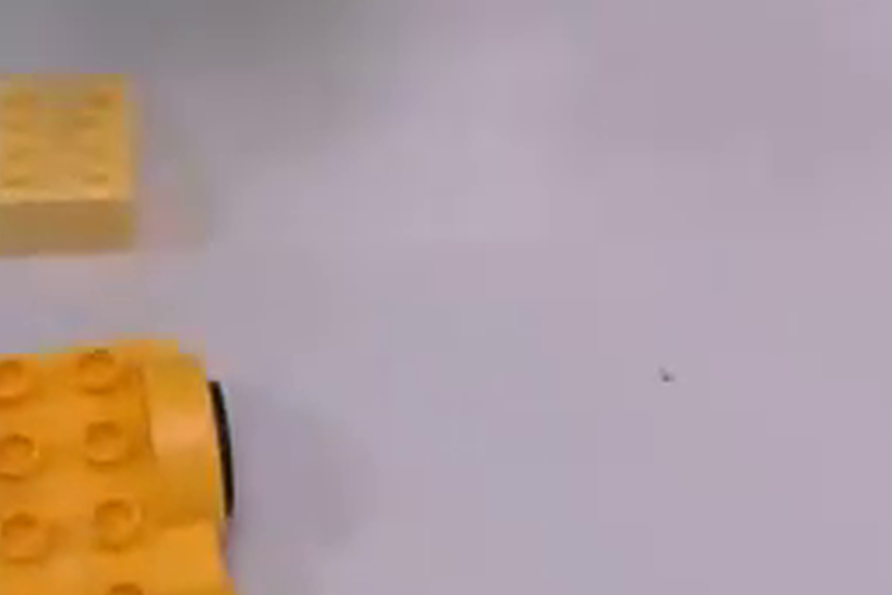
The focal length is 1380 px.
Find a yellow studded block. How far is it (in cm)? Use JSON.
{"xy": [61, 131], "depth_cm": 30.1}
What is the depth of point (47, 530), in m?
0.24
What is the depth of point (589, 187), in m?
0.34
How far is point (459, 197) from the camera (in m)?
0.33
